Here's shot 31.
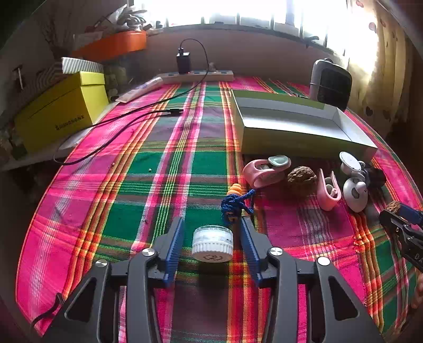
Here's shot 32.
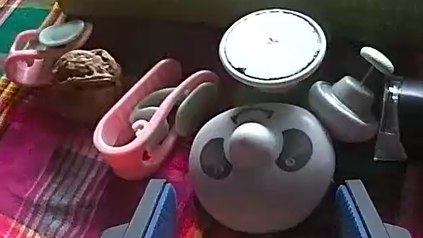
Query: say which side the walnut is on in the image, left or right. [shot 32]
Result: left
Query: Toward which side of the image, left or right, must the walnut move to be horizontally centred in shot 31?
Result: left
